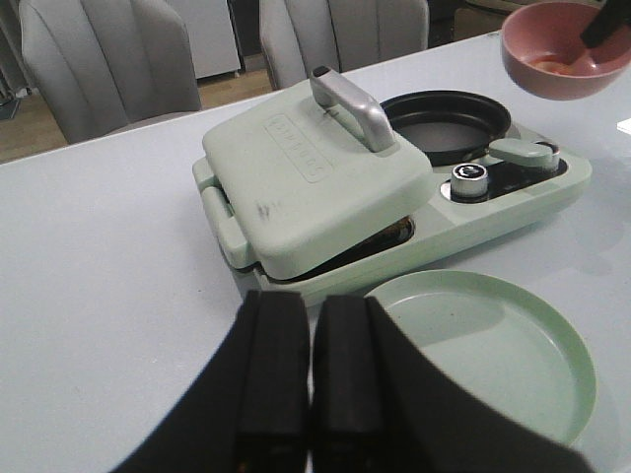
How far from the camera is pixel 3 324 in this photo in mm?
481

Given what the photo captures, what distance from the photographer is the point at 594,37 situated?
1.625ft

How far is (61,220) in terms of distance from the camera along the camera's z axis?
63.2 cm

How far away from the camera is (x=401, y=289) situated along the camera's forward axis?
16.98 inches

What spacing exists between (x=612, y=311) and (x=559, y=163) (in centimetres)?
15.5

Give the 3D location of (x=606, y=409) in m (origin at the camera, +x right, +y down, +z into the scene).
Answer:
(0.201, 0.135, 0.336)

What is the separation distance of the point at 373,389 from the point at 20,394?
432 millimetres

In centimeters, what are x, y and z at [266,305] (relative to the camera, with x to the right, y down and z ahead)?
(-1.1, 2.0, 10.5)

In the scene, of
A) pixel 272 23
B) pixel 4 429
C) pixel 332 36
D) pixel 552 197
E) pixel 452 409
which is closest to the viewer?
pixel 452 409

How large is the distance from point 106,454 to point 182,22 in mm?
1459

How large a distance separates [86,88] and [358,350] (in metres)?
1.665

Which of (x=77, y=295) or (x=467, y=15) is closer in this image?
(x=77, y=295)

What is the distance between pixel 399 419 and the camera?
71 mm

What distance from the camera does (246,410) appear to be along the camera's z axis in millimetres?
76

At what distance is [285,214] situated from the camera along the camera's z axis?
400mm

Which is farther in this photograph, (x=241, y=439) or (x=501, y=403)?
(x=501, y=403)

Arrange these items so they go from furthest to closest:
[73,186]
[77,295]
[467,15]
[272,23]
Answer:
[467,15]
[272,23]
[73,186]
[77,295]

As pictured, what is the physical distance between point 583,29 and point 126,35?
4.650 feet

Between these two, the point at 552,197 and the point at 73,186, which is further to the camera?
the point at 73,186

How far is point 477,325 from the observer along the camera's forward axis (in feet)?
1.321

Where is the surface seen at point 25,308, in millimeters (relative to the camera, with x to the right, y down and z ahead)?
(-297, 96, 497)

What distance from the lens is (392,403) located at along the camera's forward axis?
2.98 inches

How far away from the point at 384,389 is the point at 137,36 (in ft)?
5.582
